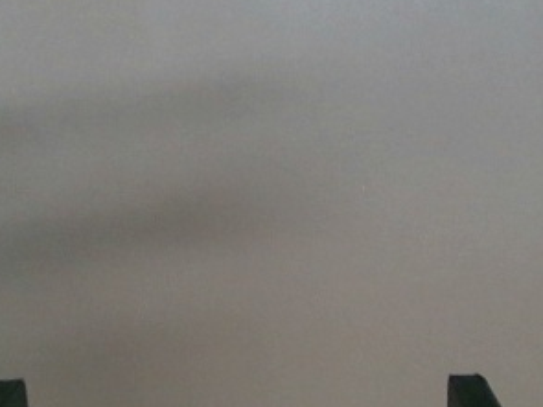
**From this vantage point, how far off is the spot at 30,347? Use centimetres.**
66.2

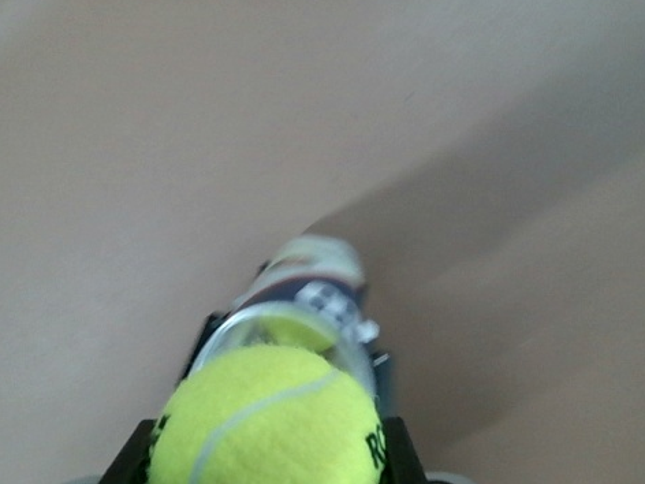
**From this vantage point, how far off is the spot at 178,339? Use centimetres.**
44.4

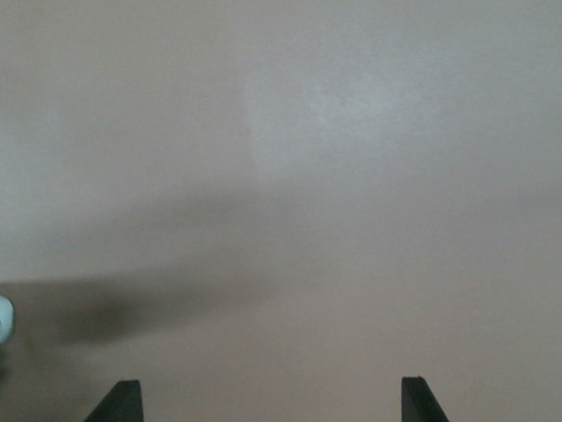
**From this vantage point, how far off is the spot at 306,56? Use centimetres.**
50.2

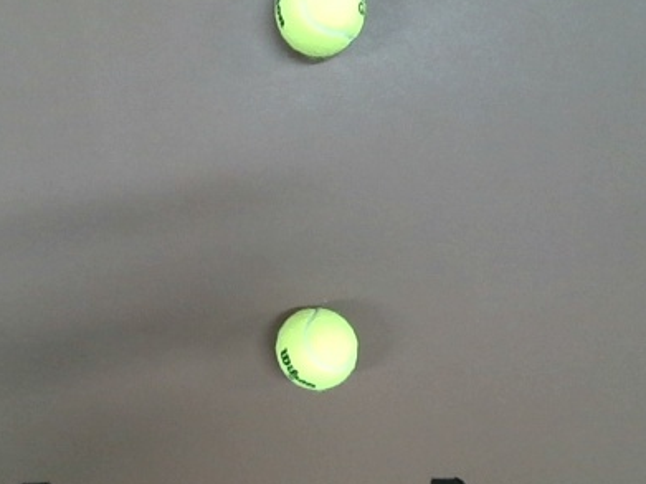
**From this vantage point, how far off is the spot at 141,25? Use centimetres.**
49.9

